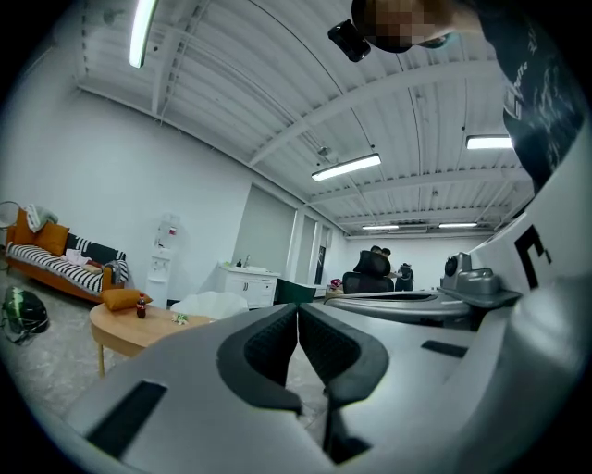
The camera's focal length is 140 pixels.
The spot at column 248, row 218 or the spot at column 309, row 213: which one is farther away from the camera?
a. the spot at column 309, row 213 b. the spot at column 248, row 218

a

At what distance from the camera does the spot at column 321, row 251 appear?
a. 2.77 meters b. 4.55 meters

b

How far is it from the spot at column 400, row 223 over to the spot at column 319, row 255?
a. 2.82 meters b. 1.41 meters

a

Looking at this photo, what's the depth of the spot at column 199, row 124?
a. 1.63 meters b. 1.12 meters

a

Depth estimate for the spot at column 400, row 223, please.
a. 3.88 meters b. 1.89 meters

a

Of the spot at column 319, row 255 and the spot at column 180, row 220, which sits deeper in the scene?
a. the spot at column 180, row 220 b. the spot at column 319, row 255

b

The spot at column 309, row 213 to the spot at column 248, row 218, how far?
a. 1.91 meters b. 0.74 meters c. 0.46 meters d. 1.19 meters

a

